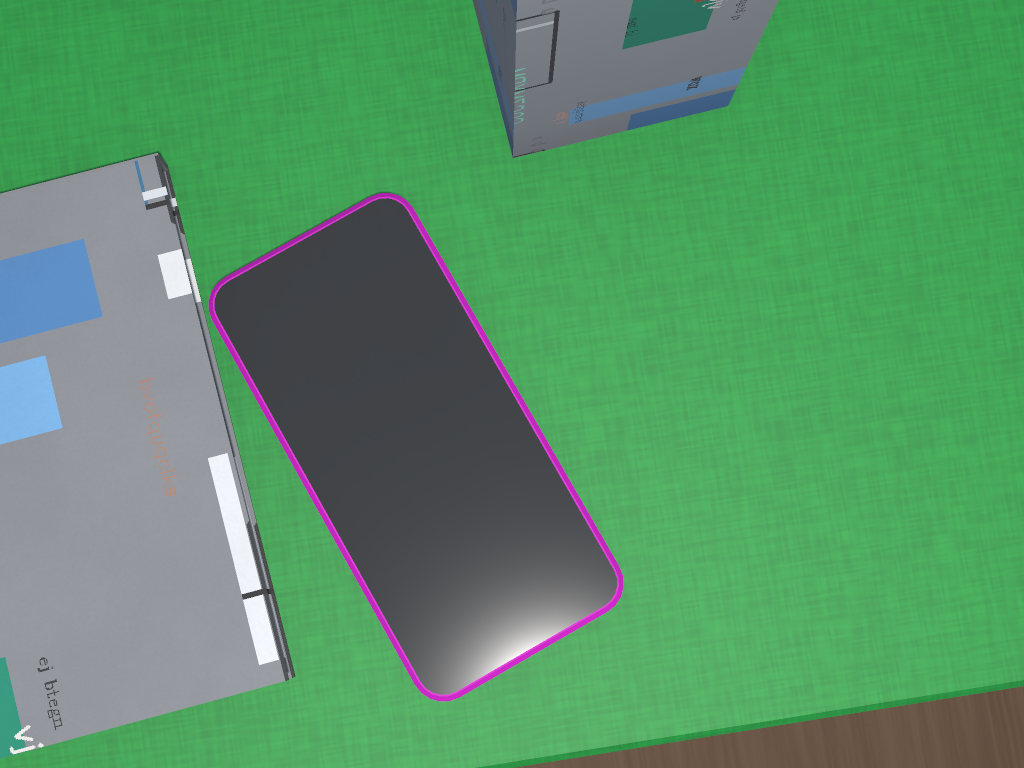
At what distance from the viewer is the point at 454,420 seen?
484 millimetres

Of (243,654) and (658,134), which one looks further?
(658,134)

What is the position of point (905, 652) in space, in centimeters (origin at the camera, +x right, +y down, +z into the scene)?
(11.7, 8.0, 48.5)

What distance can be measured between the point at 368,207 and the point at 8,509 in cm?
13.7

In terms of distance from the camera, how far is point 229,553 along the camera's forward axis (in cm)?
47.2

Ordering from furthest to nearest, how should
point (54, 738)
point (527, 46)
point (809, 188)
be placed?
point (809, 188) → point (54, 738) → point (527, 46)

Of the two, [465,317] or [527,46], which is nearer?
[527,46]

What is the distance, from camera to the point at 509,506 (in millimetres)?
481

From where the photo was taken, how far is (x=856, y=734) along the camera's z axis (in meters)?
1.289

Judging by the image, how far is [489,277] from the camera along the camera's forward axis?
498mm

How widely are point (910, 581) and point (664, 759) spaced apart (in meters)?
0.832

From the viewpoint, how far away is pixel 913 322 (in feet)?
1.630

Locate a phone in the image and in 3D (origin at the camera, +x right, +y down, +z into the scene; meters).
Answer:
[415, 446], at (-0.028, 0.018, 0.483)

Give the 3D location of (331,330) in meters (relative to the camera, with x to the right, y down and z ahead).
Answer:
(-0.054, -0.016, 0.487)

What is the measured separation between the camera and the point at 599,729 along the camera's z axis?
0.482m

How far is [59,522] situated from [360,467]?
0.088m

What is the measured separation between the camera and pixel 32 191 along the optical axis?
0.484 meters

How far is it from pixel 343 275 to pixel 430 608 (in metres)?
0.102
